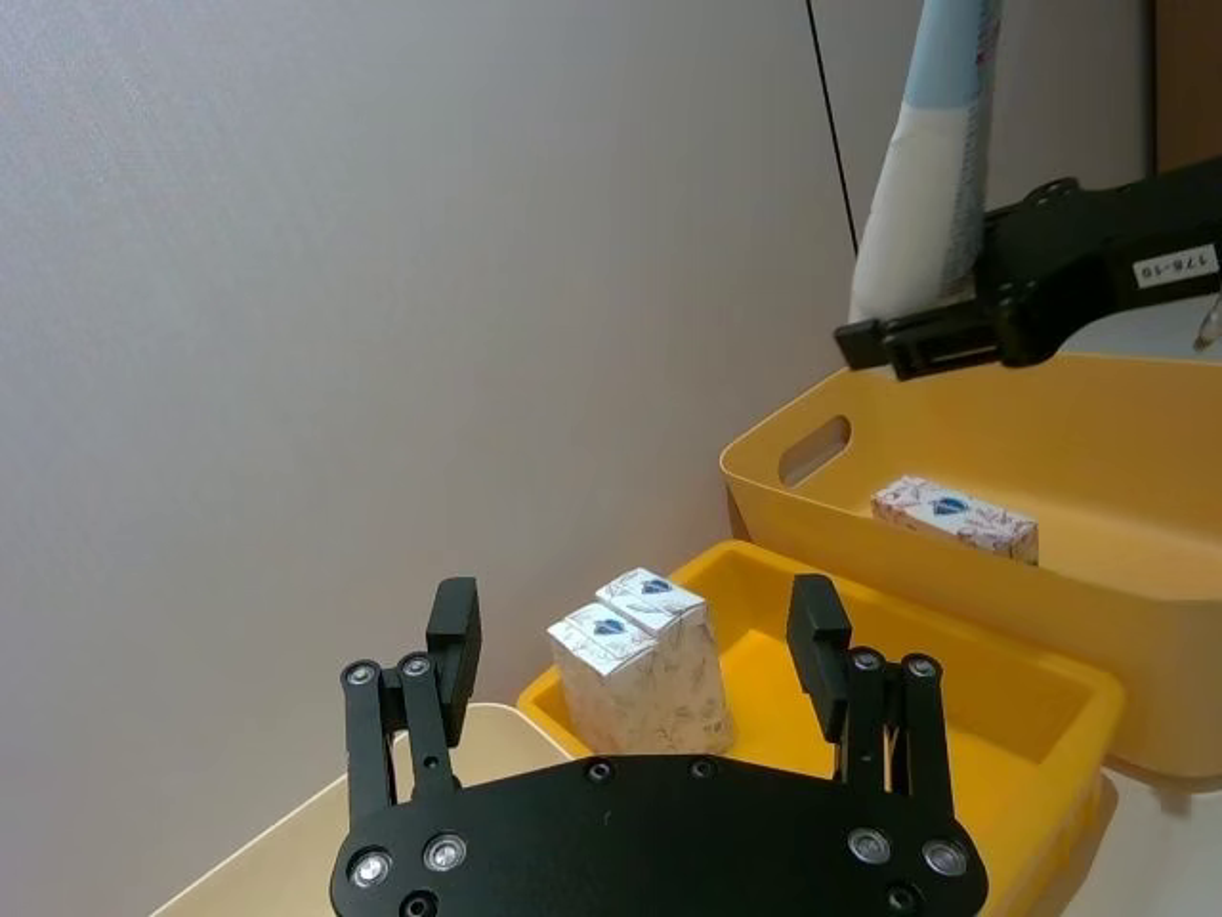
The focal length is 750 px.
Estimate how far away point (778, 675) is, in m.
0.469
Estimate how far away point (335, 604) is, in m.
0.382
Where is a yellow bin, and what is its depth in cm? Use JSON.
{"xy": [1033, 715], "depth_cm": 34.6}
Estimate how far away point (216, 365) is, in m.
0.331
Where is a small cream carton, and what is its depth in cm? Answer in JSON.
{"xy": [919, 505], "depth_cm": 47.2}
